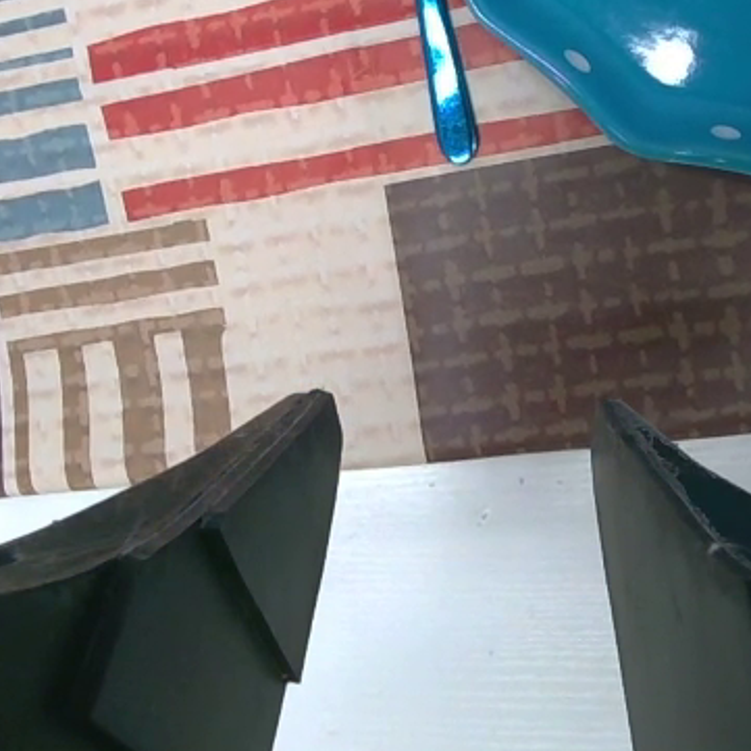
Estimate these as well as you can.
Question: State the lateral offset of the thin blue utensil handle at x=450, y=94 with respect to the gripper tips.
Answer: 5 millimeters to the left

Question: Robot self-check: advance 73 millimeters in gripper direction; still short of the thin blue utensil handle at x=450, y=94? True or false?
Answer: true

